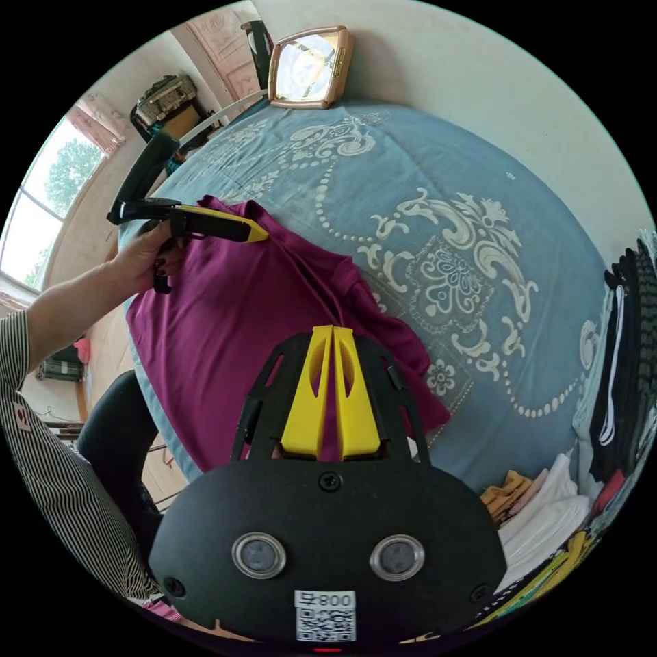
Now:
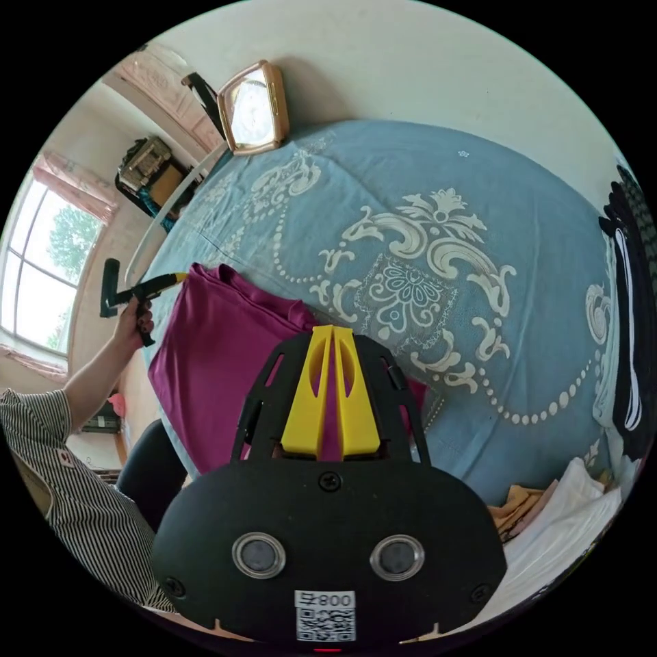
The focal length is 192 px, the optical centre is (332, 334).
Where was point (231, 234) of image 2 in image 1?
[261, 175]
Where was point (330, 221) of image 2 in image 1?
[385, 190]
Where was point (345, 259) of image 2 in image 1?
[398, 229]
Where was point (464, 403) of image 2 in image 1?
[487, 388]
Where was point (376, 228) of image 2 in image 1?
[431, 211]
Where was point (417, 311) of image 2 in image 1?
[462, 297]
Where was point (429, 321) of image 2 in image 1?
[470, 309]
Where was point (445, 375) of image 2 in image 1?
[477, 360]
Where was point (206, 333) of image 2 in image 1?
[213, 273]
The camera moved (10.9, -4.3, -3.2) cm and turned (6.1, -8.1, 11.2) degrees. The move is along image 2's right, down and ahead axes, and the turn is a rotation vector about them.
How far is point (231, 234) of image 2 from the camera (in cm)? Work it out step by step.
Same point in image 1: (261, 175)
Lens distortion: too large to triangulate
Depth by eye ≈ 53.6 cm
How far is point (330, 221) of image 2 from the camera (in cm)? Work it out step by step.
Same point in image 1: (385, 190)
Lens distortion: too large to triangulate
Depth by eye ≈ 39.2 cm
